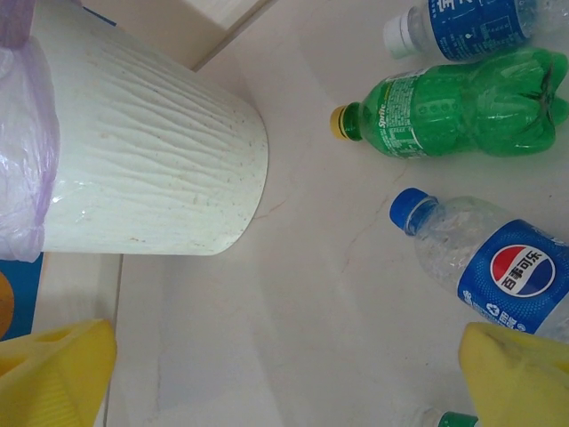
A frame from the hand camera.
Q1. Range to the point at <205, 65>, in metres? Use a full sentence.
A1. The z-distance from the camera to the point at <205, 65> is 0.583 metres.

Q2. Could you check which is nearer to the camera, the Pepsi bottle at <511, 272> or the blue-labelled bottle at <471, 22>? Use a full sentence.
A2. Measured from the camera, the closer of the Pepsi bottle at <511, 272> and the blue-labelled bottle at <471, 22> is the Pepsi bottle.

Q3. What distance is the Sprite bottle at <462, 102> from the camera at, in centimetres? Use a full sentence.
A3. In this image, the depth of the Sprite bottle at <462, 102> is roughly 20.0 centimetres.

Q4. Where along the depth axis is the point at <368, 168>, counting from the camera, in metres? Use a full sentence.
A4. Along the camera's viewing axis, the point at <368, 168> is 0.312 metres out.

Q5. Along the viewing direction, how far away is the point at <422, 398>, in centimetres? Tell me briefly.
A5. The point at <422, 398> sits 24.5 centimetres from the camera.

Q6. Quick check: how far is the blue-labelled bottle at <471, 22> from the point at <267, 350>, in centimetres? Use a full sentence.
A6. As the crow flies, the blue-labelled bottle at <471, 22> to the point at <267, 350> is 33.1 centimetres.

